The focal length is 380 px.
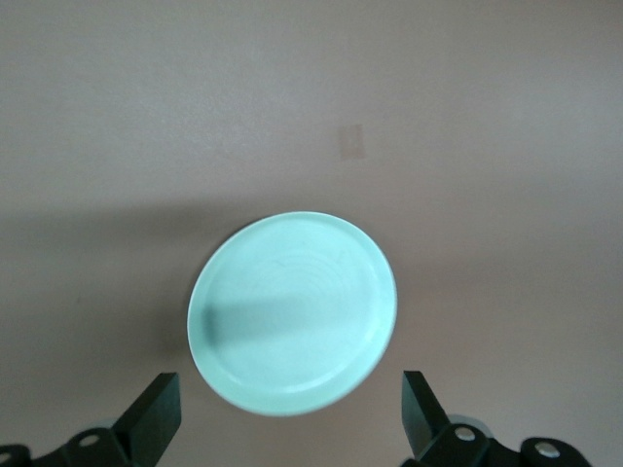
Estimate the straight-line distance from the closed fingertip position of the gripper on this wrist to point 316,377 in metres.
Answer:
0.208

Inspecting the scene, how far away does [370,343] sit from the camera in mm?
364

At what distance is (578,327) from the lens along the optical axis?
1.501ft

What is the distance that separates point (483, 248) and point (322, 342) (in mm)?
193

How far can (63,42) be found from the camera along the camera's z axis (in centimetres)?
25.3

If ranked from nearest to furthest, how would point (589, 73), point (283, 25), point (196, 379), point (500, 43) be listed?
1. point (283, 25)
2. point (196, 379)
3. point (500, 43)
4. point (589, 73)

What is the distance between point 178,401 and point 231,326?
174 mm

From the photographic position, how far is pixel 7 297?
0.270 meters

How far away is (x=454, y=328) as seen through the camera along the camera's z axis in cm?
39.9

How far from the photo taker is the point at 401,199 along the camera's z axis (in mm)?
353

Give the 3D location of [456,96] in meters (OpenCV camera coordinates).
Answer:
(0.132, -0.131, 0.350)

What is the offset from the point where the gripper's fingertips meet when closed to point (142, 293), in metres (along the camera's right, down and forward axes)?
(-0.126, -0.018, 0.134)

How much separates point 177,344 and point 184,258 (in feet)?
0.245

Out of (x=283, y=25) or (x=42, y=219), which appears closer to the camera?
(x=42, y=219)

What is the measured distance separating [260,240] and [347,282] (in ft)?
0.299

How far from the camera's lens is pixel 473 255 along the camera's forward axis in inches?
15.33

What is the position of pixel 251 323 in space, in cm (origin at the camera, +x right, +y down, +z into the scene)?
(-5.5, 7.5, 33.0)

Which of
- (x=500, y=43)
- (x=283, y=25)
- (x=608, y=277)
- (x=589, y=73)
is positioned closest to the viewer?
(x=283, y=25)

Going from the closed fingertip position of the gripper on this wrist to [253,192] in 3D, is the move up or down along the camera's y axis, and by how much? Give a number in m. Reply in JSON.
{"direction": "up", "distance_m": 0.100}

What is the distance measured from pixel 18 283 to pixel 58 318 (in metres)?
0.037

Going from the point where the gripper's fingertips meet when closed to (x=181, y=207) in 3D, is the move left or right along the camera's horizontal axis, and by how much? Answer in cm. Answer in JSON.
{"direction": "left", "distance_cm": 9.4}

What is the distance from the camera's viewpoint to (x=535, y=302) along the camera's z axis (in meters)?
0.428

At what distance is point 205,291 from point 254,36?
0.671 feet

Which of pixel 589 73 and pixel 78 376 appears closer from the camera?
pixel 78 376

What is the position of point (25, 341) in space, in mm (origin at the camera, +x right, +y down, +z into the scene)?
(-215, 78, 278)

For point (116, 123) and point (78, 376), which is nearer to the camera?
point (116, 123)

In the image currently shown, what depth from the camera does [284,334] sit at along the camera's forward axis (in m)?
0.341
